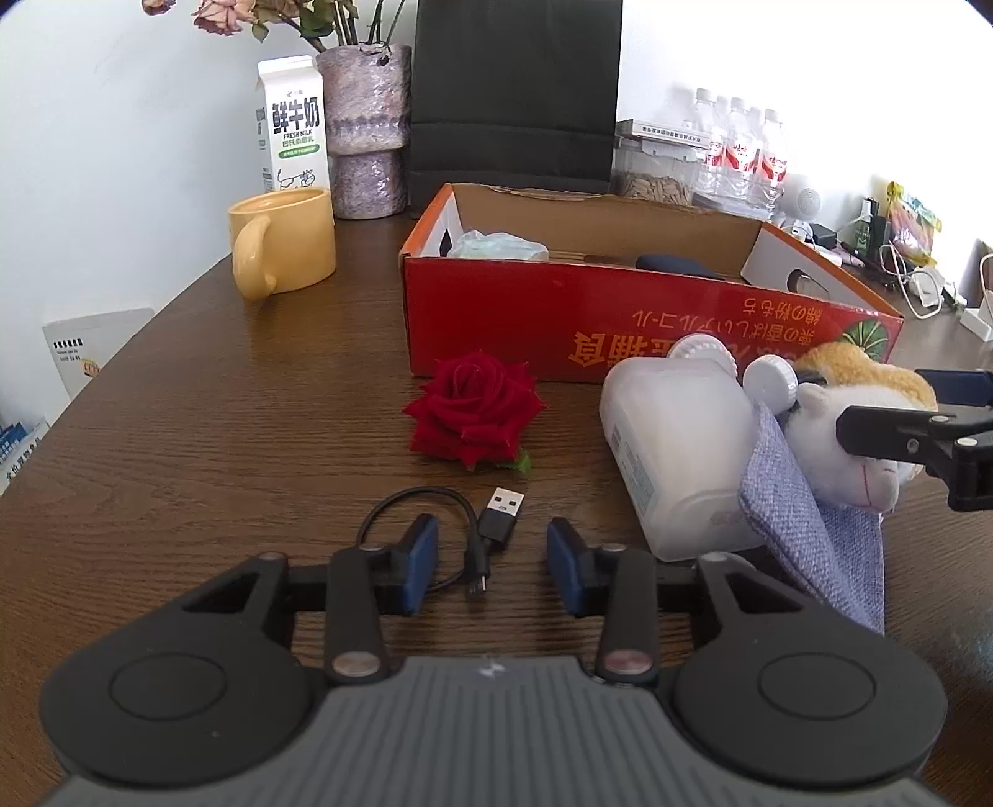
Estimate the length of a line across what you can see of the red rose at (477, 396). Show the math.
Actual size ≈ 4.6 cm
Edges: (457, 458), (491, 356)
Size in pixels = √((491 - 457)² + (458 - 356)²) = 108 px
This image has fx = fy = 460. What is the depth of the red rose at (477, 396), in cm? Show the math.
Distance from the camera = focal length · actual size / size in pixels = 460 · 4.6 / 108 = 19.6 cm
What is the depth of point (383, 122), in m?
0.478
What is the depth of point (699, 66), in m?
0.506
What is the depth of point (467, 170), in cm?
52.4
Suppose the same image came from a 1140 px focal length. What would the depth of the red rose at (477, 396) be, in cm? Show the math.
Distance from the camera = focal length · actual size / size in pixels = 1140 · 4.6 / 108 = 48.6 cm
